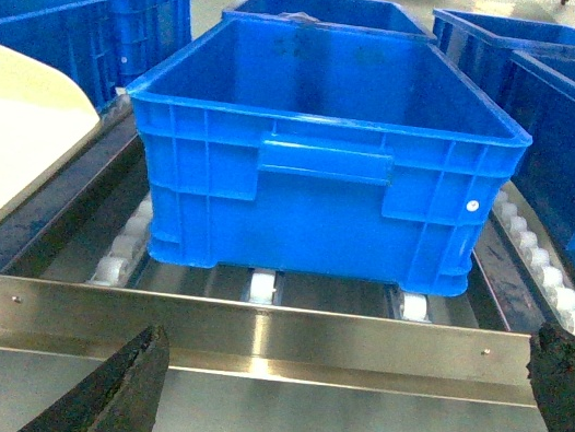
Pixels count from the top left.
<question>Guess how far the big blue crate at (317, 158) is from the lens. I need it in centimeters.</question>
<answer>33</answer>
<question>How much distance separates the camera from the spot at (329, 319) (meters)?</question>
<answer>0.36</answer>
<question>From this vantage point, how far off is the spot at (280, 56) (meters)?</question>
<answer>0.73</answer>
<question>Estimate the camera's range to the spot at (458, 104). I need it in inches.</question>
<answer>20</answer>
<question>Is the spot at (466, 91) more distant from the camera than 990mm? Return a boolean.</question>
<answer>false</answer>
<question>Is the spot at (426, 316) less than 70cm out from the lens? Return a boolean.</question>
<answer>true</answer>
